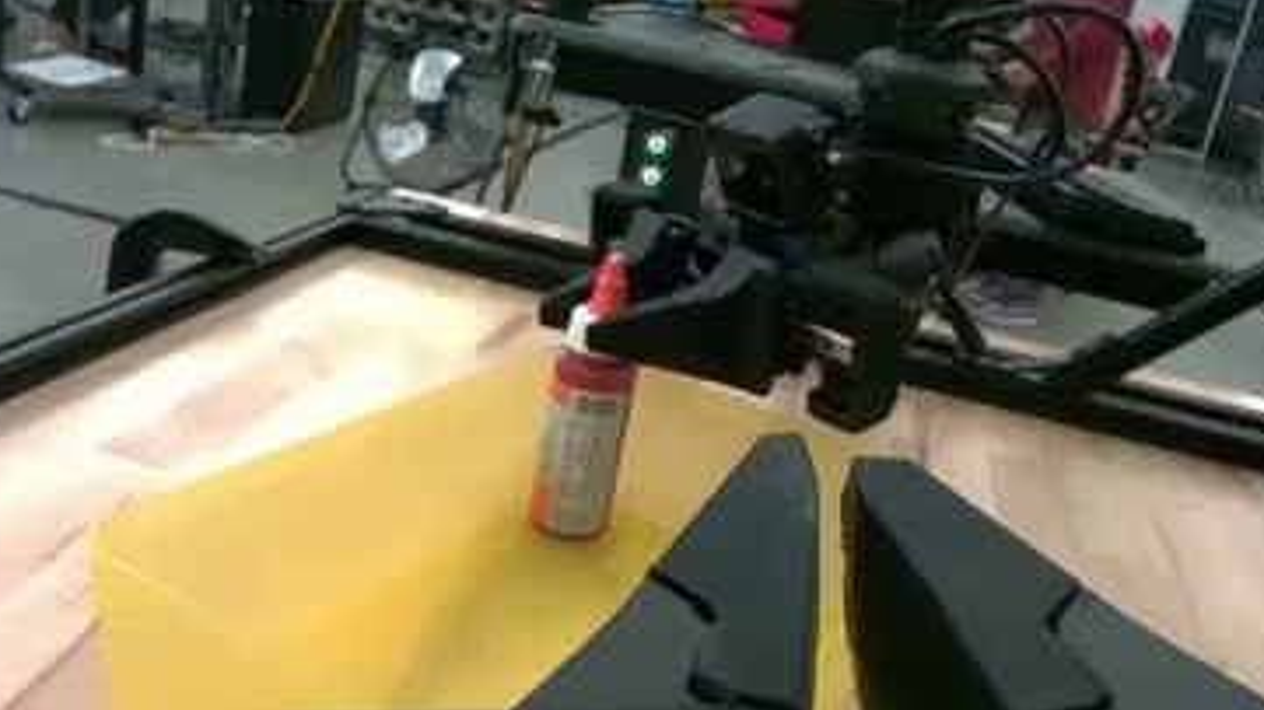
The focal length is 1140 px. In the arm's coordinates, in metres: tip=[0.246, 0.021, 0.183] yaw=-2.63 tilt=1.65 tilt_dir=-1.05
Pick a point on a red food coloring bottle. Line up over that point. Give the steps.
Red food coloring bottle: at (579, 414)
Going straight down, the gripper lands: below the image
Gap right in the image ≈ -0.049 m
Gap up in the image ≈ 0.344 m
Image right, in the arm's axes = (cos(yaw), sin(yaw)) = (cos(-2.63), sin(-2.63)) = (-0.872, -0.490)
Image up, in the arm's axes = (-sin(yaw), cos(yaw)) = (0.490, -0.872)
Move = gap right × image right + gap up × image up = -0.049 × (-0.872, -0.490) + 0.344 × (0.490, -0.872) = (0.211, -0.276) m
Goal = tip + move = (0.246, 0.021) + (0.211, -0.276) = (0.457, -0.255) m
Length of the move = √(0.211² + (-0.276)²) = 0.347 m
Lined up already (within 0.02 m)? 0.347 ≥ 0.02, so no
